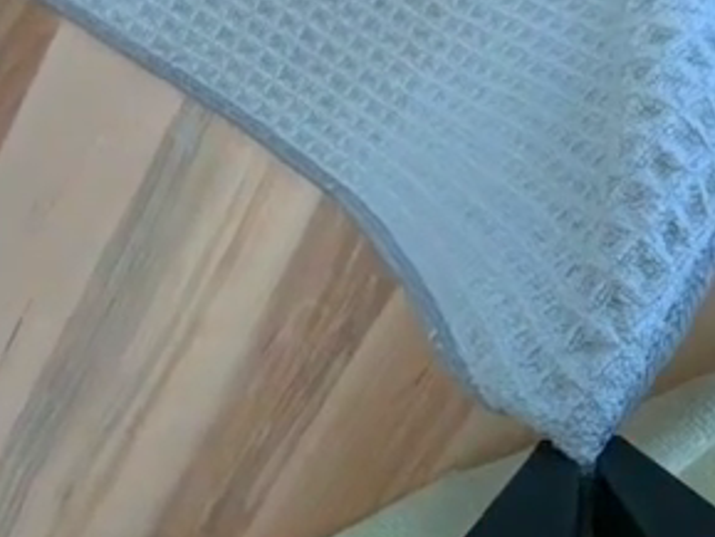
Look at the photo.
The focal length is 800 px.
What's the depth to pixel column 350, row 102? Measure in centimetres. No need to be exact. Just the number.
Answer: 25
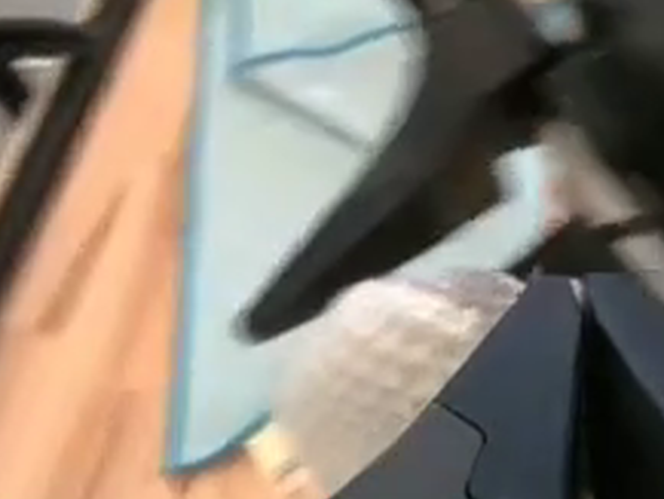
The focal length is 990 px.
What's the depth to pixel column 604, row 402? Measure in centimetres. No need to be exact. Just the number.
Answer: 9
